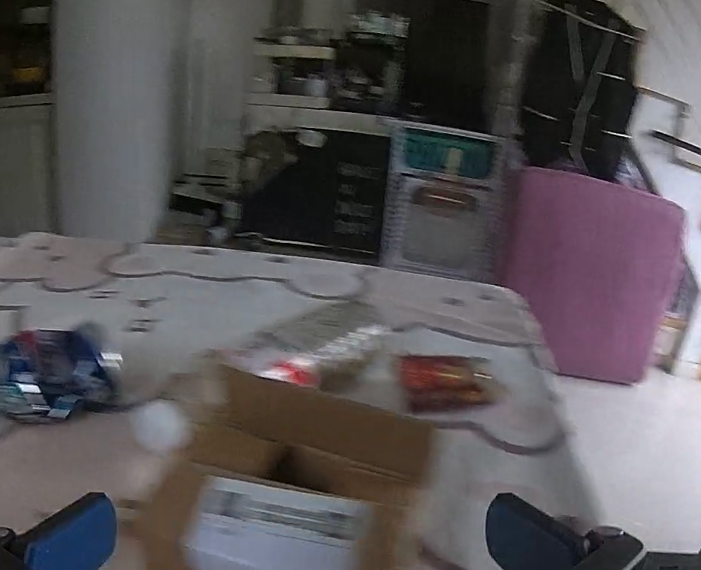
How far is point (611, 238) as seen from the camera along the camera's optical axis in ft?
6.257

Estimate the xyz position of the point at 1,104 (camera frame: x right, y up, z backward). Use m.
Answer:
(-1.534, 0.879, -2.095)

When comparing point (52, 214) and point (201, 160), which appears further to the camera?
point (201, 160)

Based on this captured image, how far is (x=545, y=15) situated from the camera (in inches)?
70.66

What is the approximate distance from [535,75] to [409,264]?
0.893 meters

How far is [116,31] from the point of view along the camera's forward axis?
6.432ft

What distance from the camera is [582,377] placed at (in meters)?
2.080

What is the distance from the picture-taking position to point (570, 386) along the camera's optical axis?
6.710 feet

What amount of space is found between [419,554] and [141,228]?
7.314ft

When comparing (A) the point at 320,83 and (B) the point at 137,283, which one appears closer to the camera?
(B) the point at 137,283

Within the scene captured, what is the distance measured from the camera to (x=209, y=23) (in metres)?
2.350

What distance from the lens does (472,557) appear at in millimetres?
296

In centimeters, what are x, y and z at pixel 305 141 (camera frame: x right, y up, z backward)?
(-17.0, 57.2, -217.9)

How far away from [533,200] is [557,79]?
0.471 metres

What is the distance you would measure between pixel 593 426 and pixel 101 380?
71.15 inches

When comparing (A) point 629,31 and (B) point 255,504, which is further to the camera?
(A) point 629,31

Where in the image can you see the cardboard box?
(295,489)

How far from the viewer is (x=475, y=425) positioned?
0.428m
